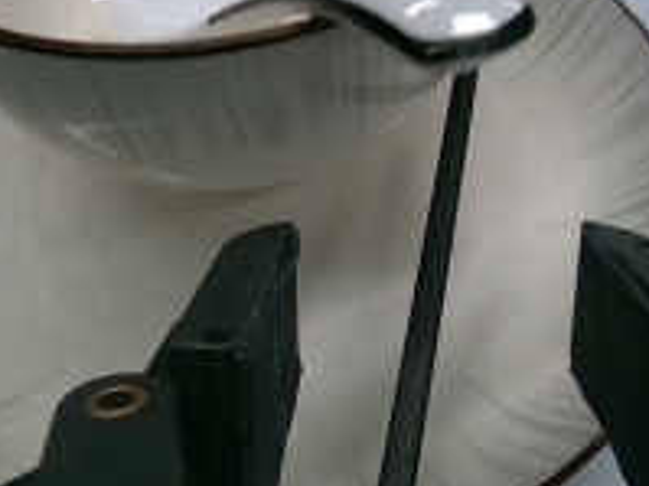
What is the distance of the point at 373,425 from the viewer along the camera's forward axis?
13.5cm

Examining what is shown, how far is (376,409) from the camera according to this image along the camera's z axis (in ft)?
0.450

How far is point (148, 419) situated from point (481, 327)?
94 mm

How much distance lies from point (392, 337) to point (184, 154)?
0.188ft

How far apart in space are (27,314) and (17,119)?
4.7cm

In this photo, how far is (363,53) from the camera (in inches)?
4.26

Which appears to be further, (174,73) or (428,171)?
(428,171)

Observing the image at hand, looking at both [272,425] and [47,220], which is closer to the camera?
[272,425]

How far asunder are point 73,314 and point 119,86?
0.065 metres

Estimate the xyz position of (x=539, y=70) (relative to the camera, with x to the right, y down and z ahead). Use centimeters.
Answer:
(5.5, -4.4, 17.8)

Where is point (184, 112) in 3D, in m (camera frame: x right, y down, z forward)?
(-0.022, -0.020, 0.111)

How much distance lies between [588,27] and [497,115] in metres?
0.030

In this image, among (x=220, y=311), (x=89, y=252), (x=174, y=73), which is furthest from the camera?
(x=89, y=252)

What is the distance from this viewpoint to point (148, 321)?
5.96 inches

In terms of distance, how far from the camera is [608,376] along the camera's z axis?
0.287 feet

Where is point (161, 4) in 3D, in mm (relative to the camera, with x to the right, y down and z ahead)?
(-39, -57, 170)

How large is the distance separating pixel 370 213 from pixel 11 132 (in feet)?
0.301

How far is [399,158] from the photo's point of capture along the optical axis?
172mm

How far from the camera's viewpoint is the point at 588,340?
0.305 ft

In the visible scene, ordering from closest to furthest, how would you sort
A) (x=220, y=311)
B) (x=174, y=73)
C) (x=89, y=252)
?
1. (x=220, y=311)
2. (x=174, y=73)
3. (x=89, y=252)

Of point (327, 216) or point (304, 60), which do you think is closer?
point (304, 60)

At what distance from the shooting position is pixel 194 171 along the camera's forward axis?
0.417ft

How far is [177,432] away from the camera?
6.5cm
